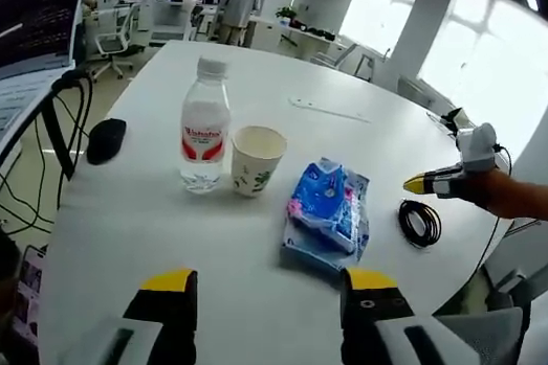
Query: Roughly how far is the black mouse @ (106, 138) from the cup @ (259, 146) in the actual scene? A rough figure will do.
Result: 10 inches.
Query: Does the cup @ (259, 146) measure less than 0.96 inches from side to side?
Result: No.
Query: What's the range from the camera to the cup @ (259, 146)? A rough figure will do.
Result: 12 inches.
